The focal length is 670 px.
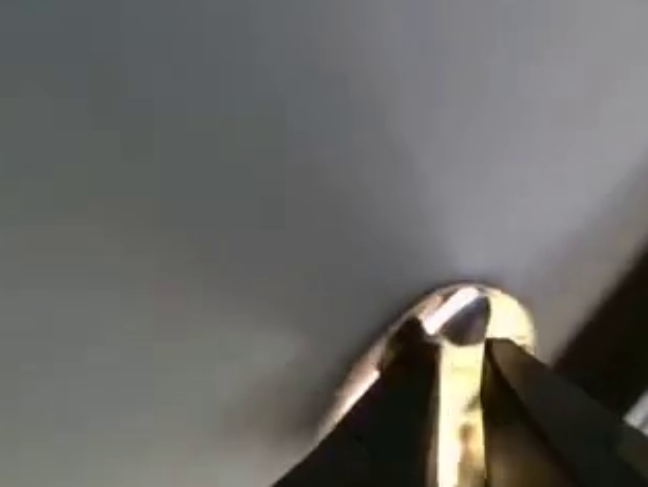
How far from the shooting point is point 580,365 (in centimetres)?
12.9

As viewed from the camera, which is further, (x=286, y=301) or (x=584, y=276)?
(x=584, y=276)

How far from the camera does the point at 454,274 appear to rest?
0.312 feet

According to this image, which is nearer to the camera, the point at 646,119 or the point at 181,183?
the point at 181,183

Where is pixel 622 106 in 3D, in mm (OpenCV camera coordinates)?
(42, -19, 92)

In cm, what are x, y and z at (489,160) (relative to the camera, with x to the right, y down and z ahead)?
(2.1, -1.1, 8.6)

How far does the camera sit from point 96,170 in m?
0.062

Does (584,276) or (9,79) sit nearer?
(9,79)

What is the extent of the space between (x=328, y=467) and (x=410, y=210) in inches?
1.30

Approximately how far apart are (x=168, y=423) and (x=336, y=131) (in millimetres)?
41

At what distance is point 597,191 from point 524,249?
0.014 metres

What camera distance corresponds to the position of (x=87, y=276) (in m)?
0.068

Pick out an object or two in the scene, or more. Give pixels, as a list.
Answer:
- bowl (446, 386)

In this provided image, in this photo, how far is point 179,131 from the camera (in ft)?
0.209

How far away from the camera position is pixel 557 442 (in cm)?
7.0

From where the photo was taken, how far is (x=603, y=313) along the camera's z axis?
122mm

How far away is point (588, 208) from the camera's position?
101 mm
